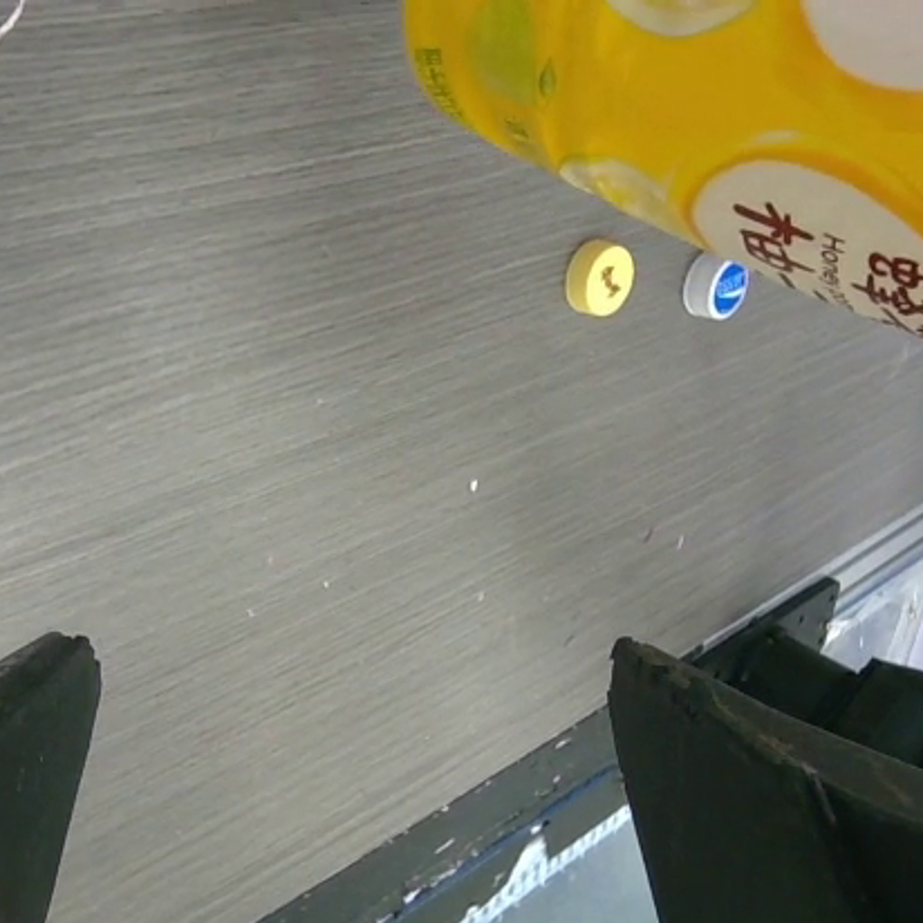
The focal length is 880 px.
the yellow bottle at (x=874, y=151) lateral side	right
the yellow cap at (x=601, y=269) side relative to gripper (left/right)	right
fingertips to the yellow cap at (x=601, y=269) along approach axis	23 cm
